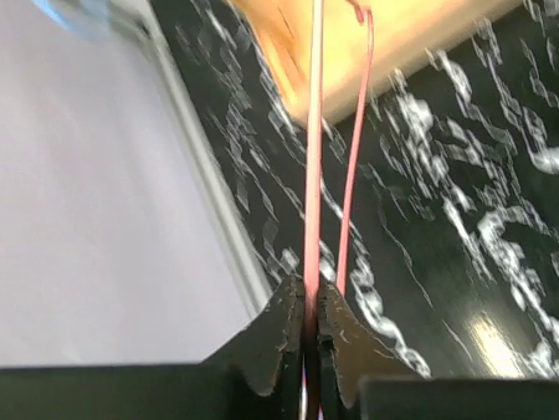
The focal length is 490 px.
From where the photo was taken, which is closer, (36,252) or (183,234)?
(36,252)

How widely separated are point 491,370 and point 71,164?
0.45 metres

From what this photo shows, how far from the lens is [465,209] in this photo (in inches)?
17.58

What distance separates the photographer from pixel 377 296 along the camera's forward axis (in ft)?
1.57

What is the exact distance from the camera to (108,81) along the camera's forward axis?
64.2cm

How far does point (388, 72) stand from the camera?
0.50 m

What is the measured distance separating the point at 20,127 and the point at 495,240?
45.7 centimetres

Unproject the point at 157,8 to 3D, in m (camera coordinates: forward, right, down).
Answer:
(0.710, -0.172, -0.285)

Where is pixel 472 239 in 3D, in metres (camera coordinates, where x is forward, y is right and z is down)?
(0.439, 0.181, 0.027)

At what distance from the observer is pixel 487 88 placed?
0.45 meters

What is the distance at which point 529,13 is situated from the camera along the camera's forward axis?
17.37 inches

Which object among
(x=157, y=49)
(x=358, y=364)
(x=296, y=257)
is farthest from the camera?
(x=157, y=49)

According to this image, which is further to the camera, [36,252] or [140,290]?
[140,290]

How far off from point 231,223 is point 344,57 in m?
0.23

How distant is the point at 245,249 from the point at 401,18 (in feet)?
1.00

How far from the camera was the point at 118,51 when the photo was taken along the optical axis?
70.4cm

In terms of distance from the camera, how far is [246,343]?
94 mm

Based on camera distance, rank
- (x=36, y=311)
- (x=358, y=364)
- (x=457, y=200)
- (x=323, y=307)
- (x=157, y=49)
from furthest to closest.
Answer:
(x=157, y=49) > (x=457, y=200) > (x=36, y=311) > (x=323, y=307) > (x=358, y=364)

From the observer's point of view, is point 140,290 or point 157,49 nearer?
point 140,290

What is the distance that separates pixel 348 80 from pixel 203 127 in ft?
0.71

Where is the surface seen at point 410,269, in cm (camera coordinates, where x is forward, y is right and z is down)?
(46.6, 12.9, 5.8)

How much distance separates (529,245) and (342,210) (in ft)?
0.62

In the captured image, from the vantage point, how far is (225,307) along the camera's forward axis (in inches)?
22.16
